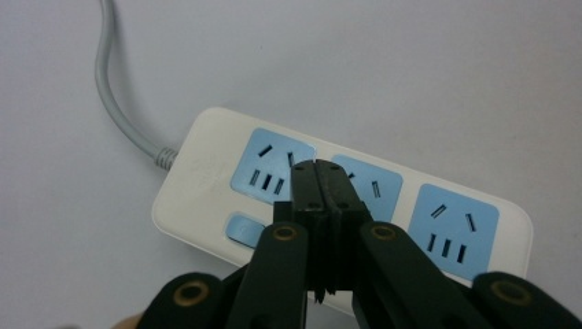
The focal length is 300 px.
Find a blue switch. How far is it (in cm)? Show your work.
Pixel: (245, 228)
Edges: (238, 241), (249, 219)
Size in pixels = sqrt((249 - 238)^2 + (241 - 219)^2) = 25 px
Actual size ≈ 1.1 cm
Distance = focal length * actual size / size in pixels = 300 * 1.1 / 25 = 13.2 cm
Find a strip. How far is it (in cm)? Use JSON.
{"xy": [207, 180], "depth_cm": 14.8}
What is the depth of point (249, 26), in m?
0.21
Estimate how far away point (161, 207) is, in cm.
14.6
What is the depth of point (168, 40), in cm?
21.1
